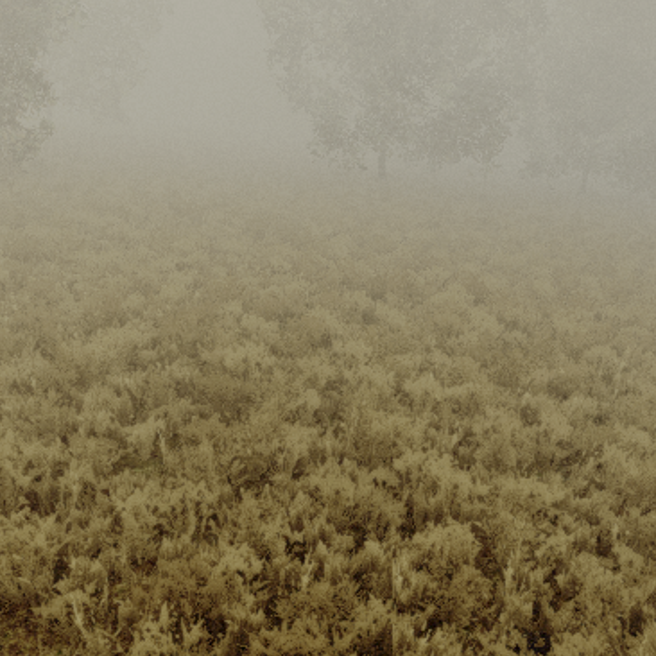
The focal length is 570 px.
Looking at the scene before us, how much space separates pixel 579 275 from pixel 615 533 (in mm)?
12683

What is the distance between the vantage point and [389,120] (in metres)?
31.0

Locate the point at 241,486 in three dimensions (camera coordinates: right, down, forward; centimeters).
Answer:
(-86, 162, 560)

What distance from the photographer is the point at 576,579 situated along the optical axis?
443cm

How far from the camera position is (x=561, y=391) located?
810 cm

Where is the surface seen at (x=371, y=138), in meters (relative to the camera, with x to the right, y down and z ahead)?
(2.05, -8.24, 27.38)

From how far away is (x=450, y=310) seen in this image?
406 inches

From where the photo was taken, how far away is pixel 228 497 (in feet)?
17.0

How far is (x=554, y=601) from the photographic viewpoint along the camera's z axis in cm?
436

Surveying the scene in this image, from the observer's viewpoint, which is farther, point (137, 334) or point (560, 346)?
point (560, 346)

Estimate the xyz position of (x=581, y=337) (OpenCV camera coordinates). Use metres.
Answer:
(4.22, 0.23, 9.44)

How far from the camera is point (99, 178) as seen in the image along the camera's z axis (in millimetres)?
24517

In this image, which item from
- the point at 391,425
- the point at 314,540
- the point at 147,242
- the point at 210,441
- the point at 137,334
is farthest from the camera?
the point at 147,242

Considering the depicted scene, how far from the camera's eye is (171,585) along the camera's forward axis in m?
3.47

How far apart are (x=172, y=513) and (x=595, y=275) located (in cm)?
1481

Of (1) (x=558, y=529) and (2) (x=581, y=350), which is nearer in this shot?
(1) (x=558, y=529)

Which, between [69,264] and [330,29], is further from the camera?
[330,29]

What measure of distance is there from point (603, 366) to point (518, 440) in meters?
3.59

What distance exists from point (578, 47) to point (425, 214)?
23975mm

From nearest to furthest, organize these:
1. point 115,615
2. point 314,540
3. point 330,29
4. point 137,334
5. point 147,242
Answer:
point 115,615
point 314,540
point 137,334
point 147,242
point 330,29

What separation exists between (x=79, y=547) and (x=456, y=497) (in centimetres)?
354
